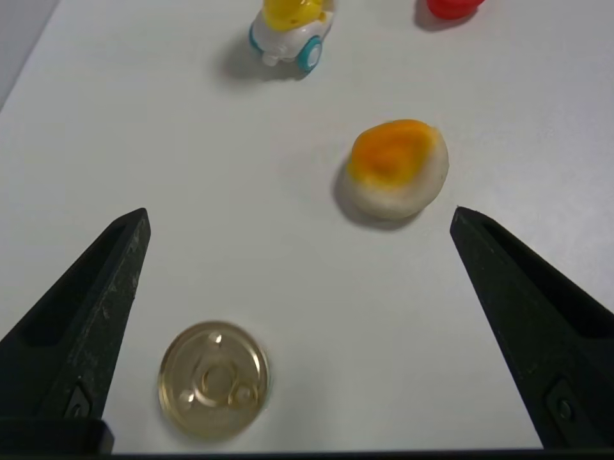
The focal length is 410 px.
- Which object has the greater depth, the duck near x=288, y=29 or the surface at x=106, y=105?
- The surface at x=106, y=105 is more distant.
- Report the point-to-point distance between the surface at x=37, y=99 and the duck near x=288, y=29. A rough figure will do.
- I get 0.25 meters.
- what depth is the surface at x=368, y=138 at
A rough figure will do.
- Maybe 0.26 meters.
